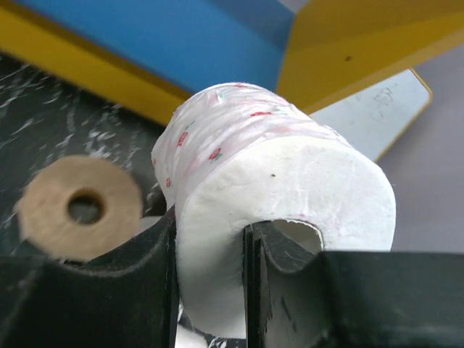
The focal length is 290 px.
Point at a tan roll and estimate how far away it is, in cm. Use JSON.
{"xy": [75, 177], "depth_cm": 29.6}
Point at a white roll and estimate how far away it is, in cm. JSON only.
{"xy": [241, 159], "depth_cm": 9.8}
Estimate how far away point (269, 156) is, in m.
0.099
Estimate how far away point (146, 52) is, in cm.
31.5
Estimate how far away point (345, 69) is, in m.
0.272
